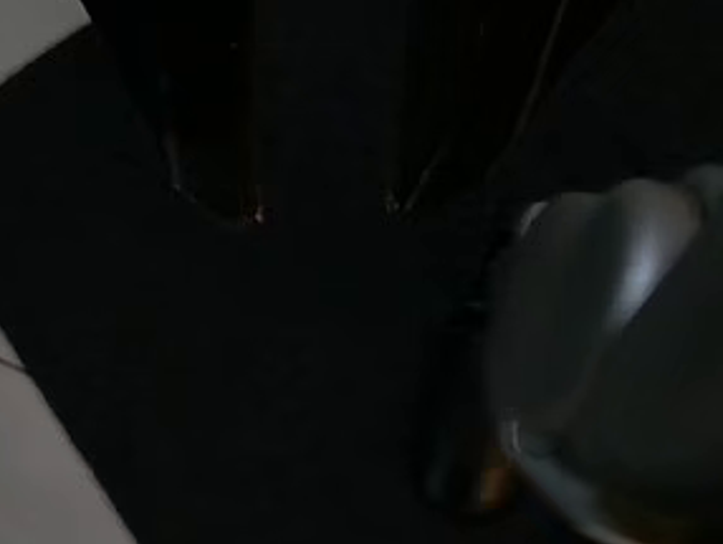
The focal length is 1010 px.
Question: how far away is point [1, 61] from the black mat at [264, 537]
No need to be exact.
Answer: 426 millimetres

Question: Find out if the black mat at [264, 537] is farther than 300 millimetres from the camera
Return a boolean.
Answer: True

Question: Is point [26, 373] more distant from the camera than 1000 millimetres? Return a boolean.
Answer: False

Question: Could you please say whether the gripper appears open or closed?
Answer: It appears open.

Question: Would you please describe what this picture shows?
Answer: This is a dim, blurry view of a very dark surface with a shiny grey, rounded object on the right and pale areas along the left edge.

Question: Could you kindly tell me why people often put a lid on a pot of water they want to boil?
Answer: A lid keeps the heat in, so the water boils sooner.

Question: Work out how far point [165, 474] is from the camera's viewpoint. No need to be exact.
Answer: 659 millimetres

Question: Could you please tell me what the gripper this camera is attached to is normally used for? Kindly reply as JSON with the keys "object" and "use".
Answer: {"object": "gripper", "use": "grasping and holding things"}

